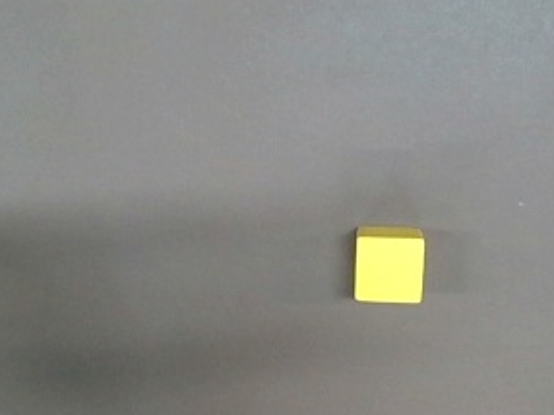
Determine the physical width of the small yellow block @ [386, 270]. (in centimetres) About 4.8 centimetres
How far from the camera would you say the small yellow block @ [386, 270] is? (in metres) About 0.550 metres
